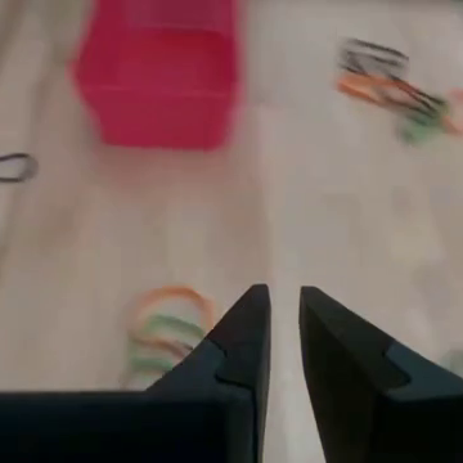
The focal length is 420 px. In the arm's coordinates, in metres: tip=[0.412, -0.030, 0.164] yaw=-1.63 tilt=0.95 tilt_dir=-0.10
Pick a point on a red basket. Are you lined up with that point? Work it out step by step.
Red basket: pixel (157, 66)
Spot straight below the gripper: (247, 423)
Error right in the picture ≈ -0.091 m
Error up in the picture ≈ 0.319 m
Picture right, in the arm's axes = (cos(yaw), sin(yaw)) = (cos(-1.63), sin(-1.63)) = (-0.059, -0.998)
Picture up, in the arm's axes = (-sin(yaw), cos(yaw)) = (0.998, -0.059)
Move = error right × picture right + error up × picture up = -0.091 × (-0.059, -0.998) + 0.319 × (0.998, -0.059) = (0.324, 0.072) m
New position = tip + move = (0.412, -0.030) + (0.324, 0.072) = (0.736, 0.042) m
Distance to move = √(0.324² + 0.072²) = 0.332 m
Lined up (within 0.02 m)? 0.332 ≥ 0.02, so no
